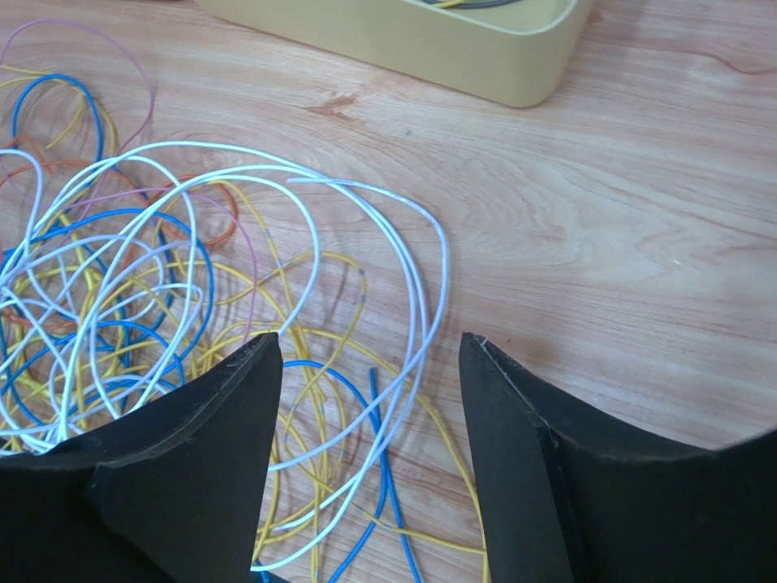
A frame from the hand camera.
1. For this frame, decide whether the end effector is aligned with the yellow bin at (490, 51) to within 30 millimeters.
No
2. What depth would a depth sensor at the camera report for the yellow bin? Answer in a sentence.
From the lens, the yellow bin is about 175 millimeters away.
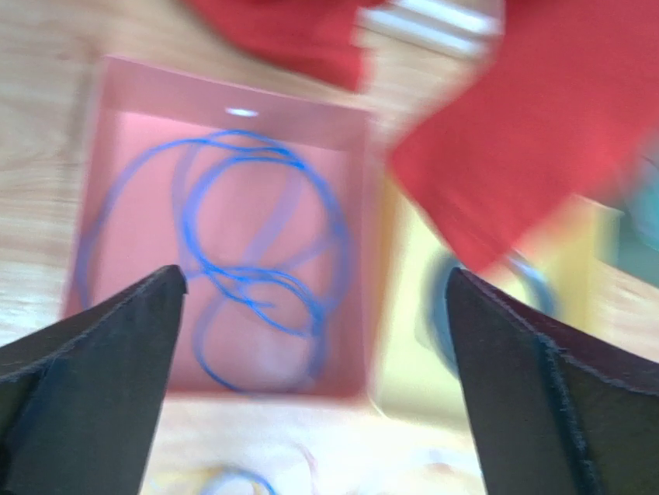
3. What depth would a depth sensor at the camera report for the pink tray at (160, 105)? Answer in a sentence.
From the lens, the pink tray is about 354 millimeters away.
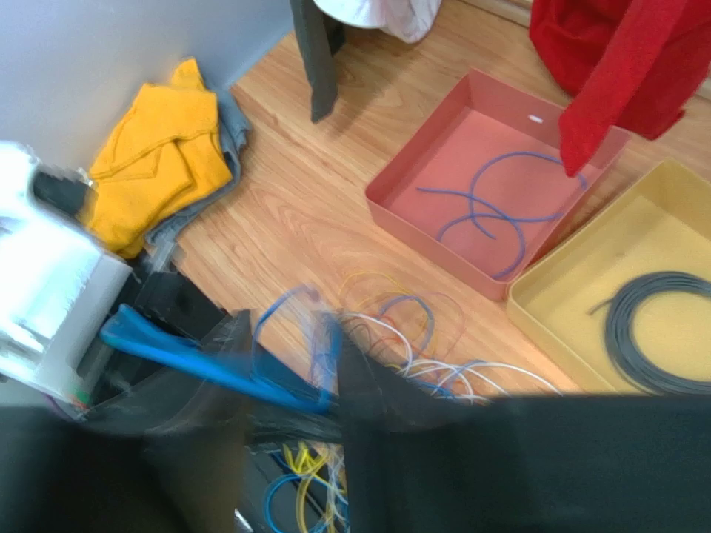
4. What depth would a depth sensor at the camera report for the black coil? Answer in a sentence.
From the lens, the black coil is about 416 millimeters away.
